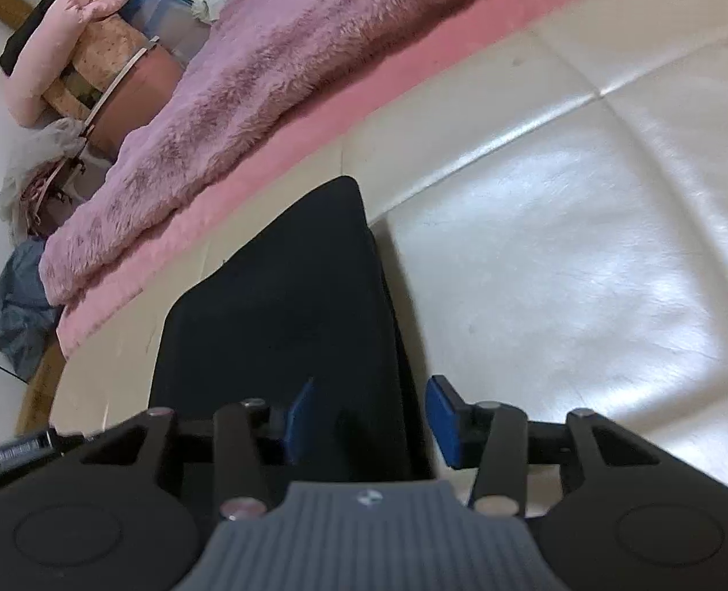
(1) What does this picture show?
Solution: It shows a gripper's view of a flat black item lying on a shiny cream padded surface, next to a fluffy pink-mauve blanket.
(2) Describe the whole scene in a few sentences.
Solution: A flat black item with rounded corners lies on a shiny cream-colored padded surface with visible seams. A fluffy pink-mauve blanket runs along the far edge, with a jumble of bags and other items beyond it at the upper left. Dark gripper parts with blue pieces show along the bottom of the view.
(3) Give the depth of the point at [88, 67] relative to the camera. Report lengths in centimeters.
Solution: 145.0 cm
